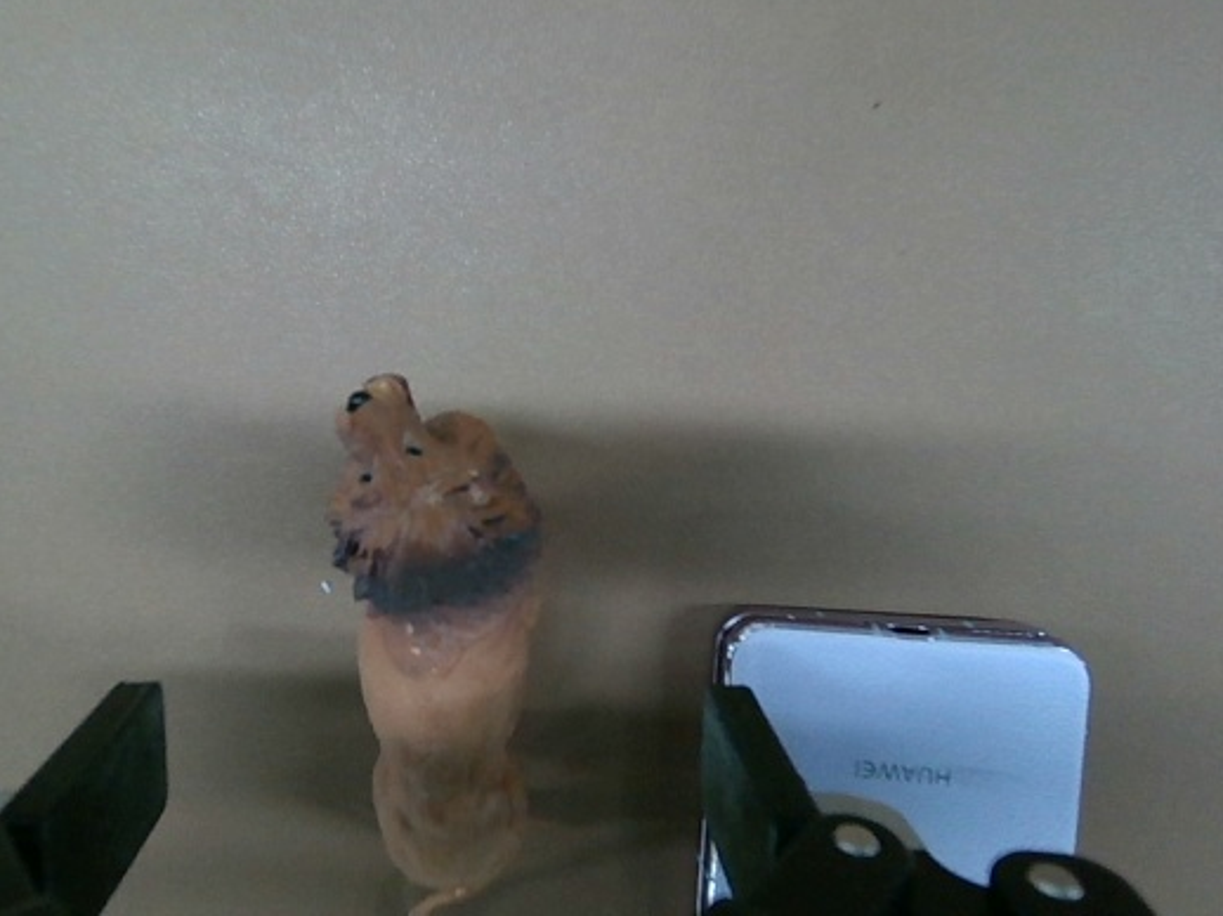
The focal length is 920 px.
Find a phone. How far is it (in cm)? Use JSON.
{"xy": [926, 742], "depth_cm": 18.8}
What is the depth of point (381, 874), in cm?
20.8
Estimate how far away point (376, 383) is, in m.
0.140
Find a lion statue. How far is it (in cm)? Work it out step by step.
Position in the image: (440, 645)
Endpoints: (358, 651), (533, 626)
Apparent span = sqrt((533 - 358)^2 + (651 - 626)^2) = 177 px
Physical span: about 3.0 cm
Depth = focal length * physical span / apparent span = 920 * 3.0 / 177 = 15.6 cm
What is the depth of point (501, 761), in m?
0.164
